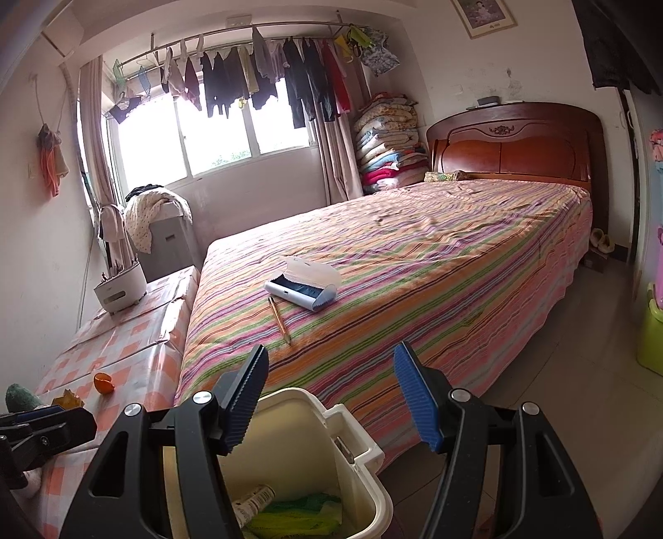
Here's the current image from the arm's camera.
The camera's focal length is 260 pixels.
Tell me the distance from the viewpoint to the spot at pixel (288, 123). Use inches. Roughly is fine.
100
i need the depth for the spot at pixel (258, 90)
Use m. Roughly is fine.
1.69
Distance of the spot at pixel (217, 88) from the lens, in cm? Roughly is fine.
164
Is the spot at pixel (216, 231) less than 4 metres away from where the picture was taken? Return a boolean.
true
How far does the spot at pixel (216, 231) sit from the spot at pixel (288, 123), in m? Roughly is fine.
1.50
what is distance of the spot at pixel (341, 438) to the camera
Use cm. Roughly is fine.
19
